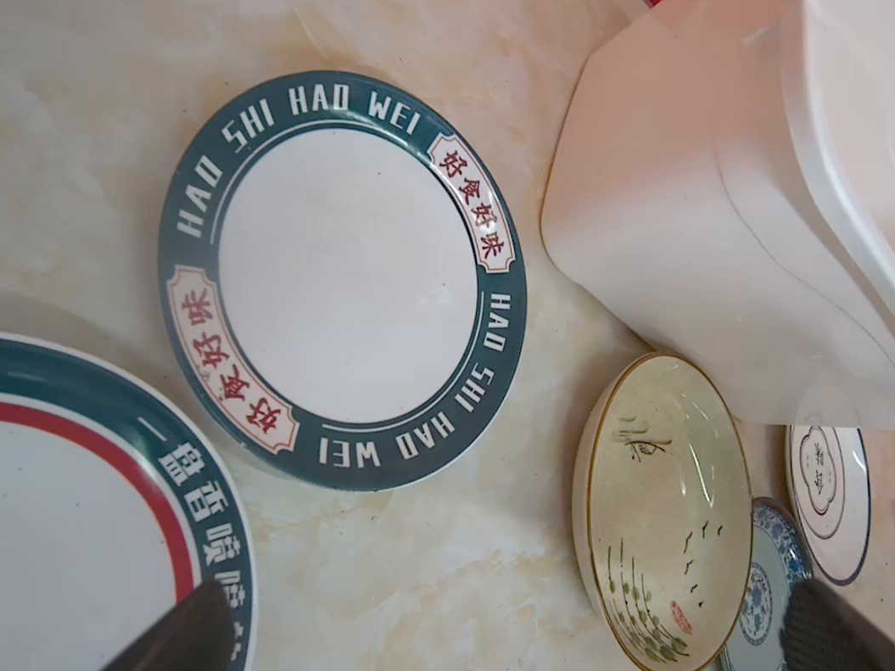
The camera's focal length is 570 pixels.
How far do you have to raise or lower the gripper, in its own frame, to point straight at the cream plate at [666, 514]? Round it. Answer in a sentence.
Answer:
The gripper's vertical error to the cream plate at [666, 514], expressed in its own frame, is 0.22 m down.
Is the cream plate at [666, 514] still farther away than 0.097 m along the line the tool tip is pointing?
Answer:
yes
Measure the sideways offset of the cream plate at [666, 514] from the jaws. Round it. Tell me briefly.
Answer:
For the cream plate at [666, 514]: 0.10 m to the right.
